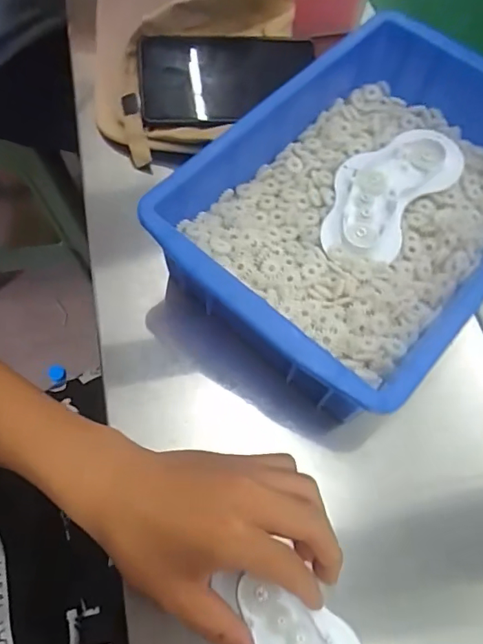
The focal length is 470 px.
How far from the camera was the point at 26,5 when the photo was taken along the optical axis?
66.6 cm

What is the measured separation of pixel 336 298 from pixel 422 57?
0.757 ft

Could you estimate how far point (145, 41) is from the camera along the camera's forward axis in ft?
1.418

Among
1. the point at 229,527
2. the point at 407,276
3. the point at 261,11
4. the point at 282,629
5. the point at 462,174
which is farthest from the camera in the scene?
the point at 261,11

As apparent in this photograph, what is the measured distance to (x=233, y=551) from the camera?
0.798ft

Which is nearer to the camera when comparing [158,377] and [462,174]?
[462,174]

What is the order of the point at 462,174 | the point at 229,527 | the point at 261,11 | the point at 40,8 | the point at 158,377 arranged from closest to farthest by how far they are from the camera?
the point at 229,527
the point at 462,174
the point at 261,11
the point at 40,8
the point at 158,377

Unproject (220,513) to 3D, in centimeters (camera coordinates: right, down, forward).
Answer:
(-1.1, 10.1, 24.9)

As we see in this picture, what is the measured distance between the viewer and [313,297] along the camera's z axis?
1.123ft

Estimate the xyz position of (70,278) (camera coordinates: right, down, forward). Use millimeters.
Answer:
(-423, -107, 1154)

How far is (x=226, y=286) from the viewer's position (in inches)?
11.46

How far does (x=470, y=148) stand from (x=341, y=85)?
0.410 ft

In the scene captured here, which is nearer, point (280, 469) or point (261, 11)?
point (280, 469)

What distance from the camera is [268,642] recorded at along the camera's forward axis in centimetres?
28.1

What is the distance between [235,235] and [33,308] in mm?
1031

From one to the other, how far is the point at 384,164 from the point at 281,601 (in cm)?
33.8

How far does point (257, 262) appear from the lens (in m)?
0.352

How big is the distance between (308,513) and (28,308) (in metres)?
1.134

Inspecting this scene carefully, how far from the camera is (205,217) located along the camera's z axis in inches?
14.16

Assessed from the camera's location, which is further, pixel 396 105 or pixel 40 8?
pixel 40 8

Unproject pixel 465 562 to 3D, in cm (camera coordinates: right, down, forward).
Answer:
(56.4, 60.6, 120.1)

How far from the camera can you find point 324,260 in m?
0.371

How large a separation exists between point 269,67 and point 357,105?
0.100 metres
